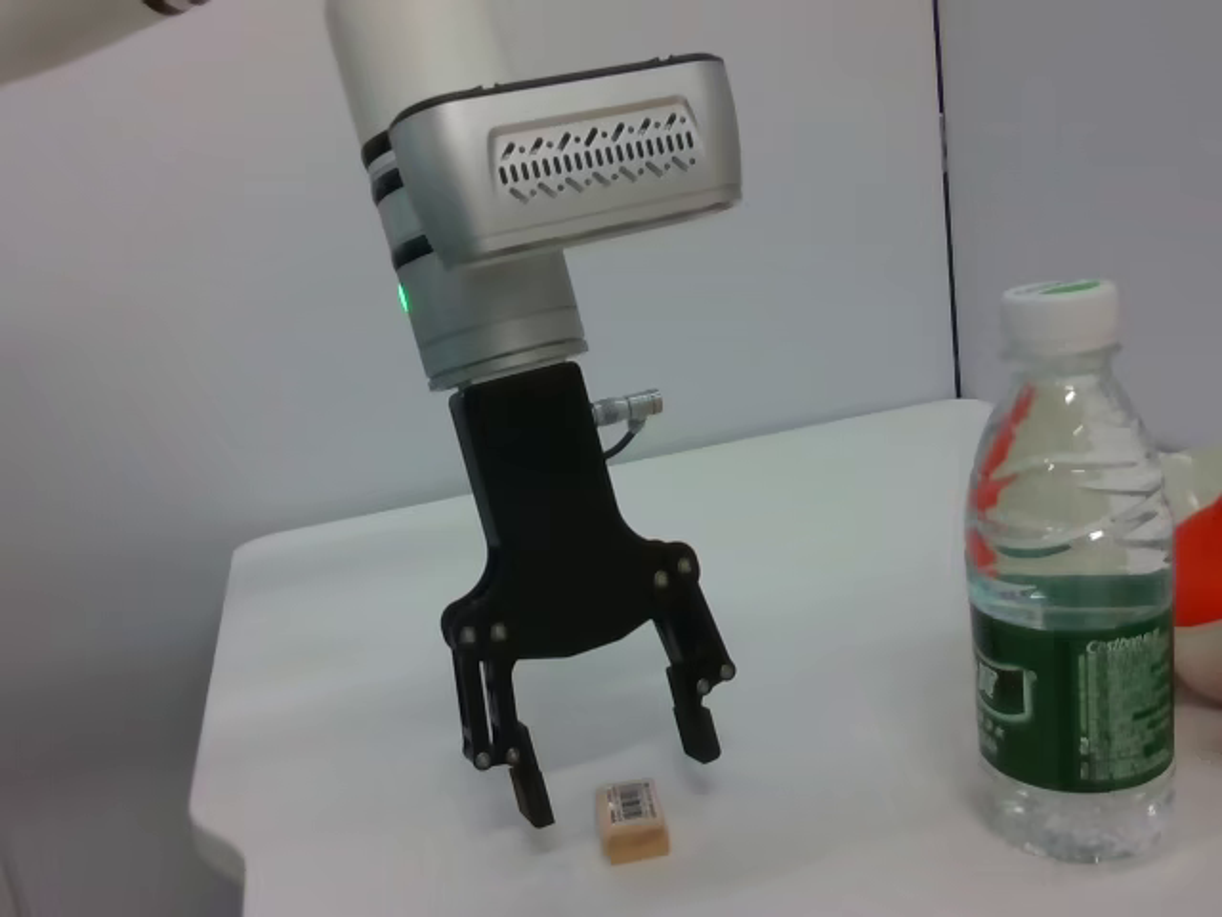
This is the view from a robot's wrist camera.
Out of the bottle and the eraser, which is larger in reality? bottle
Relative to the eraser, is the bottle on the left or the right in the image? right
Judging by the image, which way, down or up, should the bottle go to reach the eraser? down
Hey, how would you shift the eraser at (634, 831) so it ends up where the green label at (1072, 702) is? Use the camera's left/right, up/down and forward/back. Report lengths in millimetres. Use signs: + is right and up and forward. [133, 54, -42]
